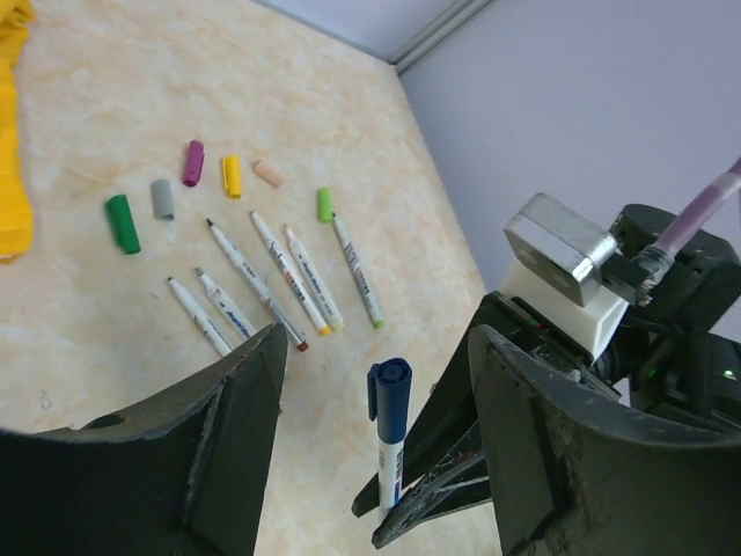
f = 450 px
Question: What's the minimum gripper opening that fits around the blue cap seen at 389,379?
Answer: 0.6 in

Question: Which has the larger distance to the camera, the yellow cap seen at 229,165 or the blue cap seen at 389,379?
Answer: the yellow cap

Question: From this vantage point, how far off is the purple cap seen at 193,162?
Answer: 14.6 in

